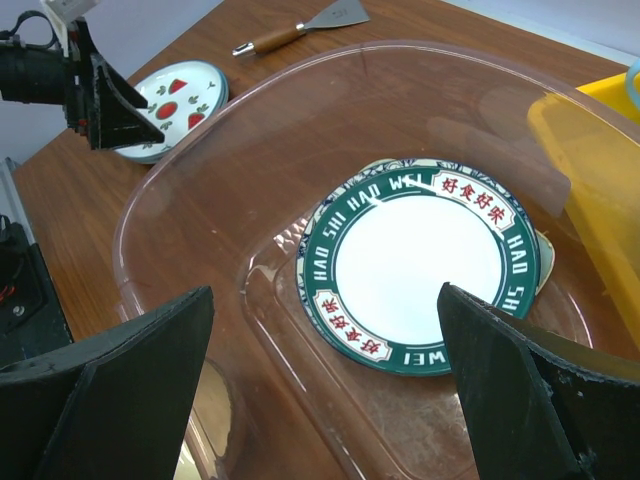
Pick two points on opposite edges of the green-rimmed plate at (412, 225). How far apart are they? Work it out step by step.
Physical size ≈ 20.8 cm
Opposite edges: (320, 332), (509, 194)
Apparent size = √((509 − 320)² + (332 − 194)²) = 234 px
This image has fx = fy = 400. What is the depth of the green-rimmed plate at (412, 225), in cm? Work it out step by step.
Distance = focal length × physical size / apparent size = 400 × 20.8 / 234 = 35.6 cm
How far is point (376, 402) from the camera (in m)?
0.357
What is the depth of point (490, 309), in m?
0.113
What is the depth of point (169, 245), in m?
0.363
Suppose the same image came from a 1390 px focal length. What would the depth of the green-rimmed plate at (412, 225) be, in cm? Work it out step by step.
Distance = focal length × physical size / apparent size = 1390 × 20.8 / 234 = 123.6 cm
